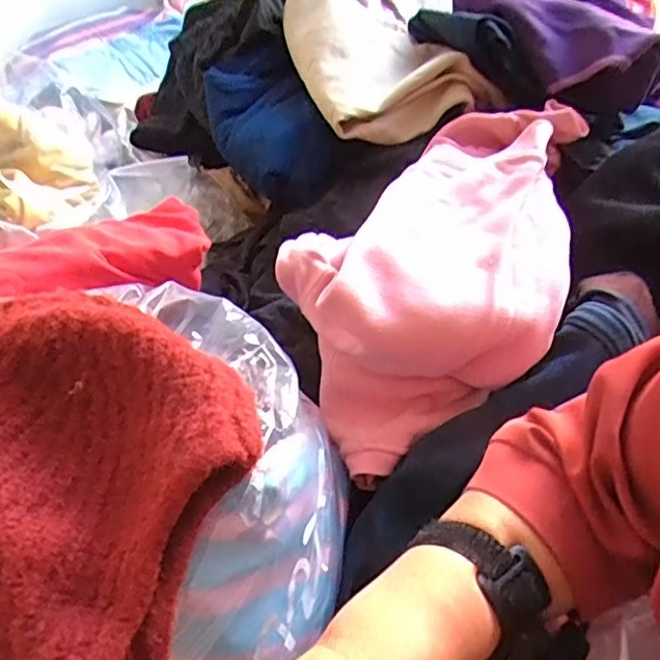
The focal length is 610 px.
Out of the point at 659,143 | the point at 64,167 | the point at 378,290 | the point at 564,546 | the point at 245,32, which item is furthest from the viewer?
the point at 245,32

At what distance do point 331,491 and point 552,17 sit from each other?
0.431 metres

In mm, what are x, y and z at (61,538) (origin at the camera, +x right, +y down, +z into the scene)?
(-161, 125, 368)

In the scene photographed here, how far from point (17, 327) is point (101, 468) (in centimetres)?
11.1

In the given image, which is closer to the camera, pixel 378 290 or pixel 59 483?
pixel 59 483

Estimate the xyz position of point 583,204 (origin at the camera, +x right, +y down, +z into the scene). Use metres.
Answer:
(0.238, -0.117, 0.573)

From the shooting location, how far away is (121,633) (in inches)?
13.37

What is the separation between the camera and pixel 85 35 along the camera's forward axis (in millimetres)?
1060

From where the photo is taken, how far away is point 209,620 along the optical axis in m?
0.411

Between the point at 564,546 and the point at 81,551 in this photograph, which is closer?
the point at 564,546

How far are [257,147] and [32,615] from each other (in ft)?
1.664

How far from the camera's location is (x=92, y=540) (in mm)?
372

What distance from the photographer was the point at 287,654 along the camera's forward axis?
1.322ft

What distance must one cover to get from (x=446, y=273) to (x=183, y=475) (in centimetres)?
25.4

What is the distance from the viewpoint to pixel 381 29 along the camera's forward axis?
0.711 metres

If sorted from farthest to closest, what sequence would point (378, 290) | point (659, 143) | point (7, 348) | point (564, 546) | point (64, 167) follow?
1. point (64, 167)
2. point (659, 143)
3. point (378, 290)
4. point (7, 348)
5. point (564, 546)

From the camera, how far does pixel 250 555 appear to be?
41.6 centimetres

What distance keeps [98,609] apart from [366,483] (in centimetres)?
25.8

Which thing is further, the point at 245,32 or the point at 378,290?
the point at 245,32

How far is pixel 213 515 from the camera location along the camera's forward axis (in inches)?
15.24

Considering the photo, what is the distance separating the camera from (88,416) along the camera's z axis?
1.340 ft

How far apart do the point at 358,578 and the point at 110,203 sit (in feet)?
1.637

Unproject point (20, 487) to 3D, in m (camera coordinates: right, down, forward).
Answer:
(-0.193, 0.098, 0.380)
